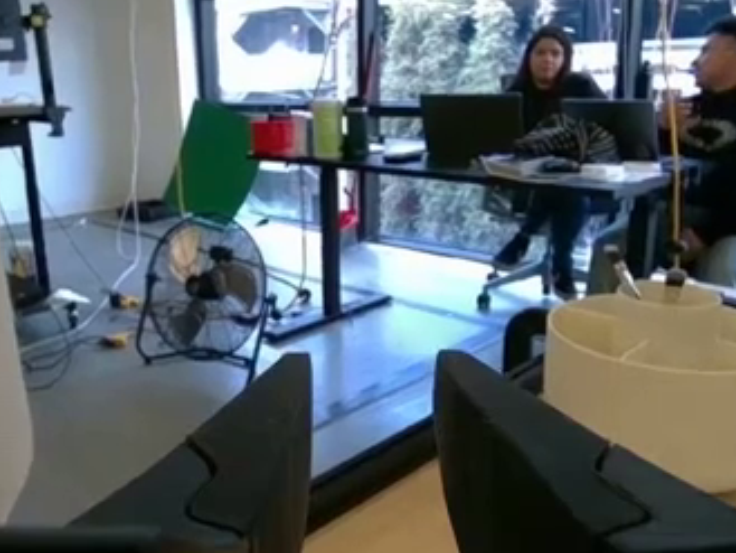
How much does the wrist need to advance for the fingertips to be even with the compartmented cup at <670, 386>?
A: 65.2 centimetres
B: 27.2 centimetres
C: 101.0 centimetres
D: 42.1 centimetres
B
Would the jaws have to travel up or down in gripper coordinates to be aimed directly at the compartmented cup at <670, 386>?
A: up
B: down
B
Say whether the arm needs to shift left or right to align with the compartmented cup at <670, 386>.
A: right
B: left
A
